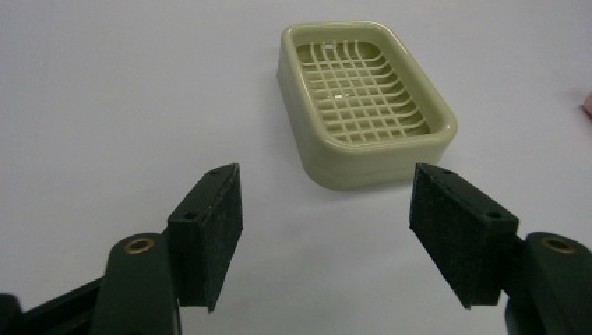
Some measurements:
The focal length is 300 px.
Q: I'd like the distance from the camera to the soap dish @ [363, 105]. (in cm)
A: 19.4
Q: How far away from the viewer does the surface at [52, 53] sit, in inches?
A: 8.9
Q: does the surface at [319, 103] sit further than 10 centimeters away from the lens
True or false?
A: True.
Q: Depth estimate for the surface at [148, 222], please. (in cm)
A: 15.4
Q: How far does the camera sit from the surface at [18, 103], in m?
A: 0.194
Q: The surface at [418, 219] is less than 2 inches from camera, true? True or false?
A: False.
